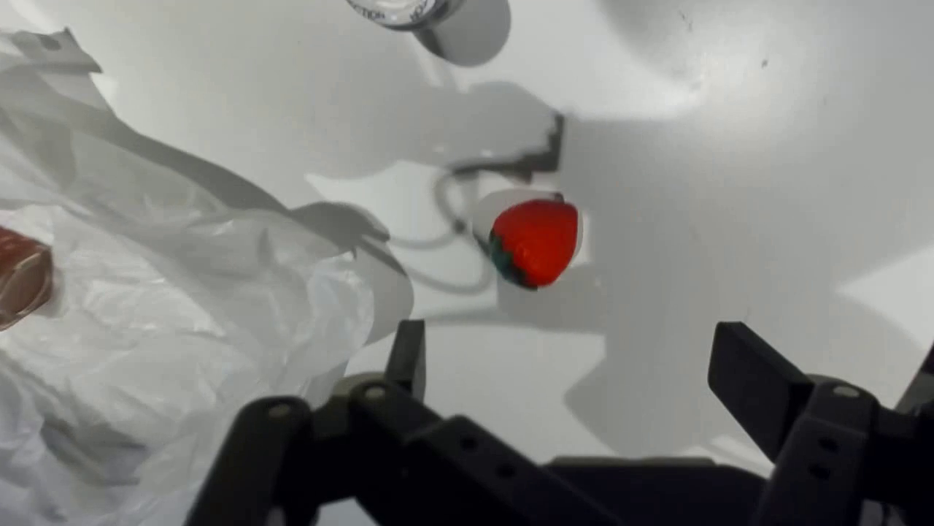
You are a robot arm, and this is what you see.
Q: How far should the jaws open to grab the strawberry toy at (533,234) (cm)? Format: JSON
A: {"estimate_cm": 4.4}
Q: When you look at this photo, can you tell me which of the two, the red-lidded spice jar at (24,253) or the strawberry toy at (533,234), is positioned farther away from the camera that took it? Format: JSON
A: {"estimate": "red-lidded spice jar"}
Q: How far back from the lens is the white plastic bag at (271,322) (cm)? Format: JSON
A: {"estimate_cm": 27.5}
